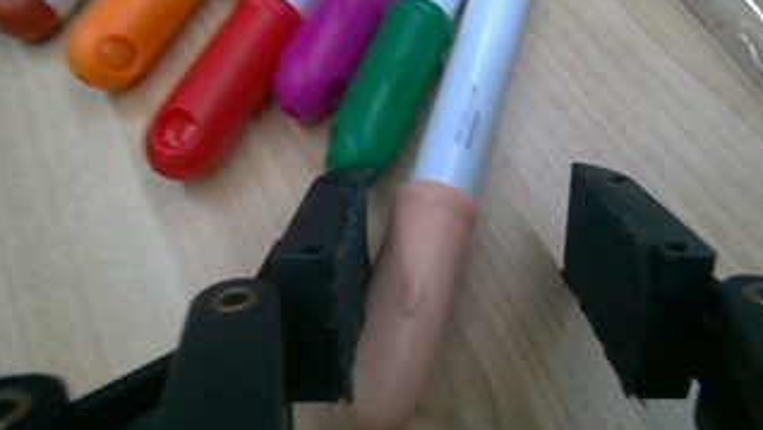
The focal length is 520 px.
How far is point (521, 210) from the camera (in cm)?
11.7
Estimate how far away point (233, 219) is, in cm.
11.4
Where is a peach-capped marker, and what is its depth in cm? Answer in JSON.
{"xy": [418, 263], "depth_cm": 9.6}
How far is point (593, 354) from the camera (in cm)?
10.5
